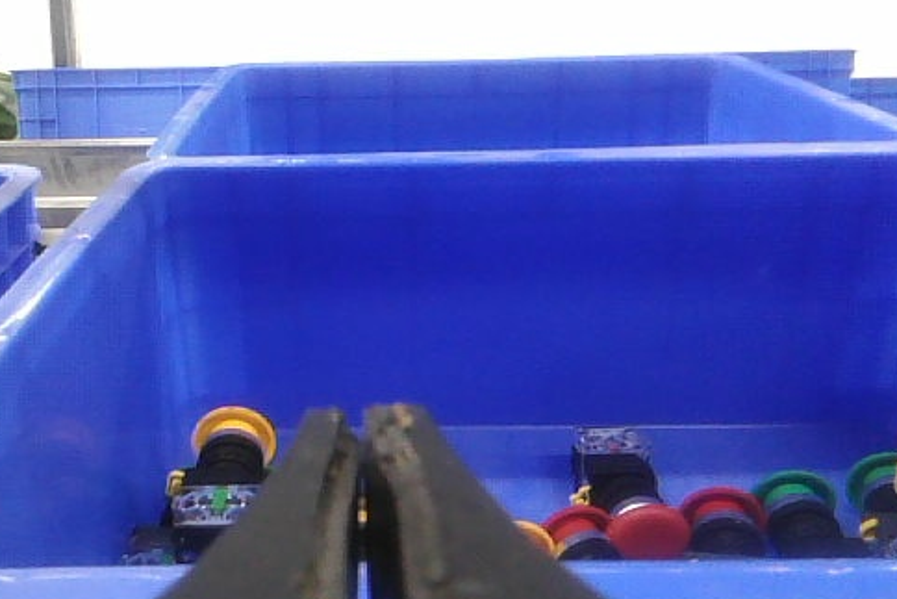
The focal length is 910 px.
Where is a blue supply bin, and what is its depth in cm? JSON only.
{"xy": [8, 468], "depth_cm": 27.8}
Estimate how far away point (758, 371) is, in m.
0.50
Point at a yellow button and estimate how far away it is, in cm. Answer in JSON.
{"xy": [230, 434], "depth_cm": 40.7}
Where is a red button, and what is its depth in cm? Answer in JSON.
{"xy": [647, 527], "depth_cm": 40.1}
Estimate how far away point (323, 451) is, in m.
0.10
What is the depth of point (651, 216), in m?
0.47
